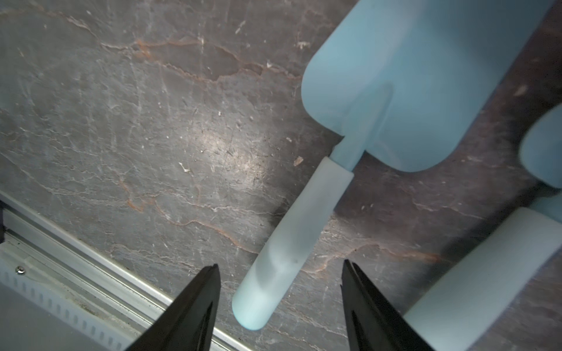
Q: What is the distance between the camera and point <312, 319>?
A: The depth is 14.9 centimeters.
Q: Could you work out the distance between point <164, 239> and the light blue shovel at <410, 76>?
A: It comes to 18.6 centimeters.
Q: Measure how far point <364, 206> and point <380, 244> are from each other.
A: About 2.6 centimeters.
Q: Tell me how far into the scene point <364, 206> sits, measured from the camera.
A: Around 11.4 centimeters.
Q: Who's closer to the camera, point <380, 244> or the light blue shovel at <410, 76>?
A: The light blue shovel at <410, 76> is closer.
